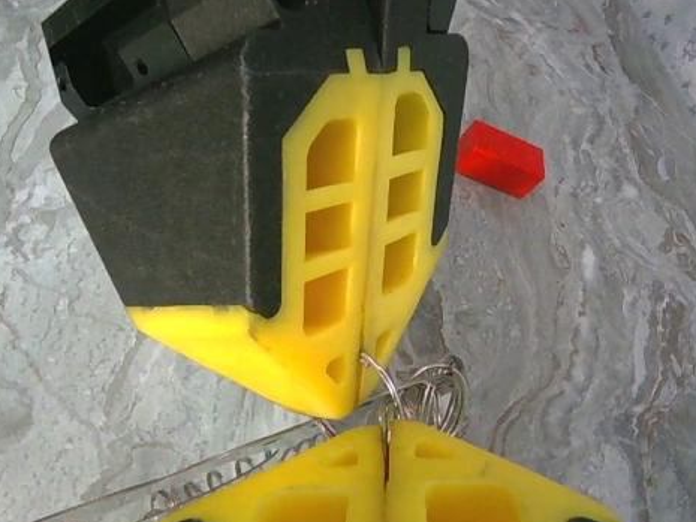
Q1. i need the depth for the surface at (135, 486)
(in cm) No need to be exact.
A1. ~25 cm

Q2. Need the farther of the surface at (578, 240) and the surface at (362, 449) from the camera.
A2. the surface at (578, 240)

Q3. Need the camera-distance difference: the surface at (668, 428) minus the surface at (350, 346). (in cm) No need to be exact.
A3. ~29 cm

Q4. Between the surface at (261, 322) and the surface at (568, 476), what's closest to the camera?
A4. the surface at (261, 322)

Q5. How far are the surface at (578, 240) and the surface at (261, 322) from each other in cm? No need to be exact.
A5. ~41 cm

